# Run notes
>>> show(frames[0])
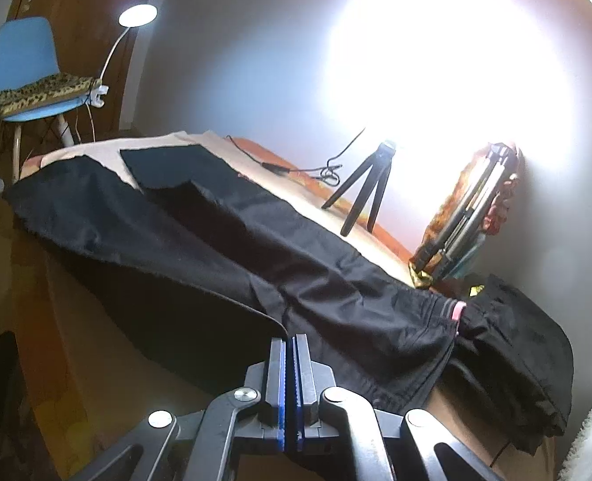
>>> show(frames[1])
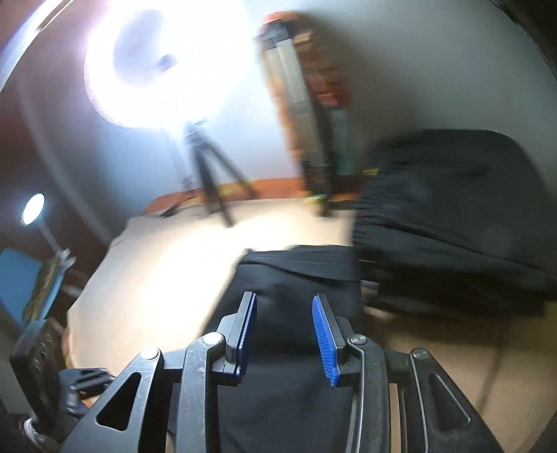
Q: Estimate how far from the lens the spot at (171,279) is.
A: 34.8 cm
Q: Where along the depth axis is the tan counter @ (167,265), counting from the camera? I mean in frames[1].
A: 38.1 cm
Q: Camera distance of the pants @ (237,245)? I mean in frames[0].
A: 32.4 cm
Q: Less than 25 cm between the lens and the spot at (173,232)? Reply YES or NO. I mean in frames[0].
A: NO
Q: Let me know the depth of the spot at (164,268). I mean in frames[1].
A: 37.8 cm
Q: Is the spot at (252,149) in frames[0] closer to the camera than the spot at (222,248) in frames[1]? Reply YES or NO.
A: NO
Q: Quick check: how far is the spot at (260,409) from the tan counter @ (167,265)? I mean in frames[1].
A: 32.2 cm
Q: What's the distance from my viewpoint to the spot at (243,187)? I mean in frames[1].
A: 46.6 cm
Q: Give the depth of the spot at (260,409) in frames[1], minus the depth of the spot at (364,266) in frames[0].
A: -26.7 cm
